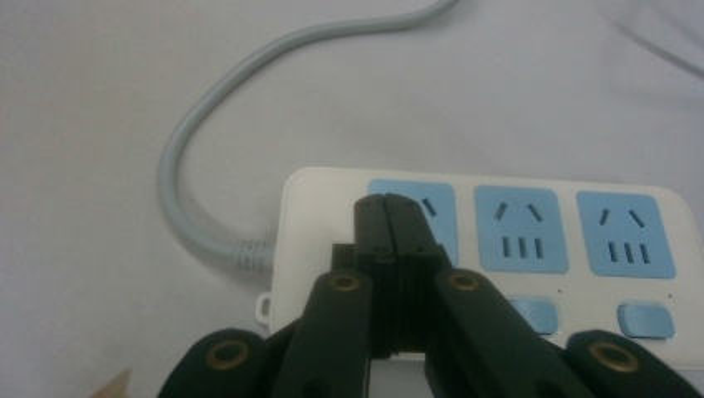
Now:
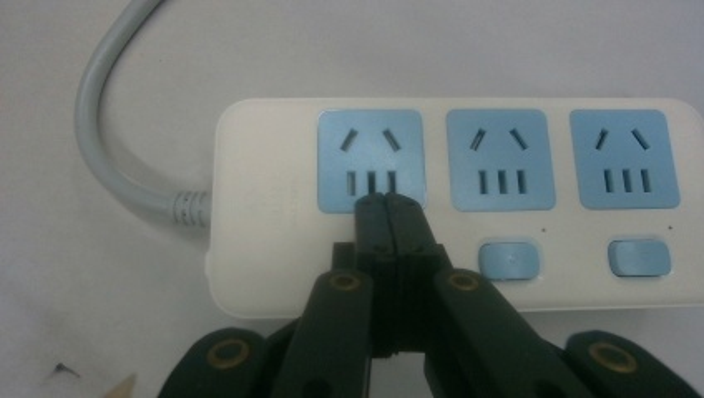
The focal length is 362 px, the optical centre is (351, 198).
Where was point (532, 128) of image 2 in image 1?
[545, 204]
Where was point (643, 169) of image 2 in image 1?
[641, 244]
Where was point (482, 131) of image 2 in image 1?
[504, 204]
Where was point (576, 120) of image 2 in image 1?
[582, 199]
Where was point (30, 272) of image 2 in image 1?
[99, 305]
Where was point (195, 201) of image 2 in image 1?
[257, 249]
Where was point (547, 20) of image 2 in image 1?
[551, 117]
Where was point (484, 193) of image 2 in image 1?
[507, 256]
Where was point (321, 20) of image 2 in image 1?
[365, 107]
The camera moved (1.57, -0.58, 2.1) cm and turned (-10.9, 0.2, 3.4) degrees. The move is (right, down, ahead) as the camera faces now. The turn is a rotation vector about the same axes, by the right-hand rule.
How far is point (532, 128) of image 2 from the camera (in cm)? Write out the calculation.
In image 1: (545, 204)
Lens distortion: small
With the camera's turn undone = (545, 204) rotated by (10.9, -0.2, -3.4) degrees = (545, 123)
Disparity in x = 545 - 532 = 13 px
Pixels from centre = 545 - 351 = 194 px
Depth = (focal length * move right - pixels from centre * move ahead) / disparity = (362 * 1.57 - 194 * 2.1) / 13 = (568.34 - 407.4) / 13 = 160.94 / 13 = 12.4 cm
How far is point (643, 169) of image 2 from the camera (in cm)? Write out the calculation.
In image 1: (641, 244)
Lens distortion: small
With the camera's turn undone = (641, 244) rotated by (10.9, -0.2, -3.4) degrees = (639, 158)
Disparity in y = 158 - 169 = -11 px
Pixels from centre = 158 - 198 = -40 px
Depth = (focal length * move down - pixels from centre * move ahead) / disparity = (362 * (-0.58) - (-40) * 2.1) / (-11) = (-209.96 - (-84)) / (-11) = -125.96 / (-11) = 11.5 cm
